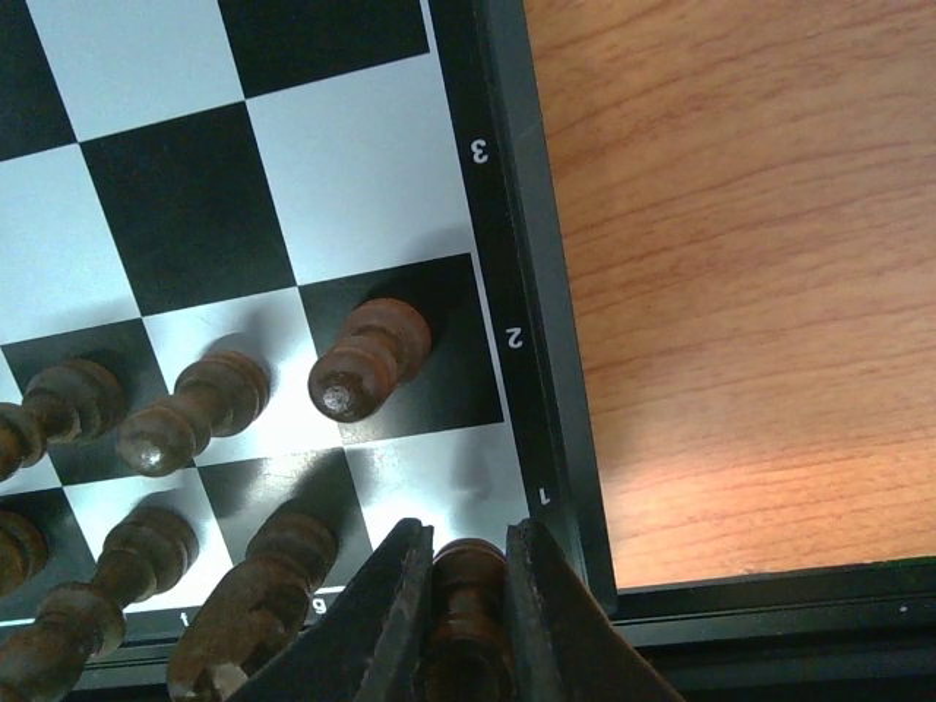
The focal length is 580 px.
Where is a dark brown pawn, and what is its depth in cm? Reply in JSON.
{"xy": [382, 347], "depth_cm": 8.5}
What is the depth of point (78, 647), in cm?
9.0
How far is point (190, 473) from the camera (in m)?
0.115
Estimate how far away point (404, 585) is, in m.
0.067
